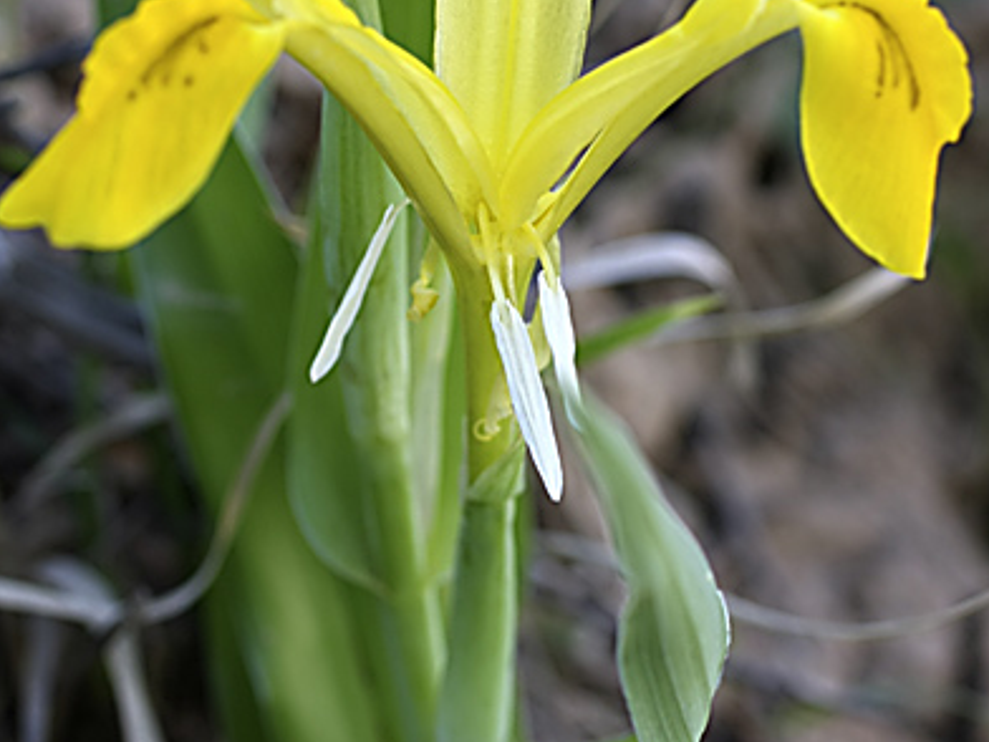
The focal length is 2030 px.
What's the depth to the yellow flower tube?
[A] 218 millimeters [B] 132 millimeters
Answer:
B
If you stretched a string from the yellow flower tube at (505,36) straight to the green stem at (478,670), how long would it be?
[A] 30 millimeters [B] 70 millimeters [C] 20 millimeters [D] 46 millimeters
Answer:
D
What's the z-distance of the long narrow leaf at (647,675) from the camera?
[A] 131 millimeters [B] 241 millimeters [C] 38 millimeters [D] 71 millimeters
Answer:
A
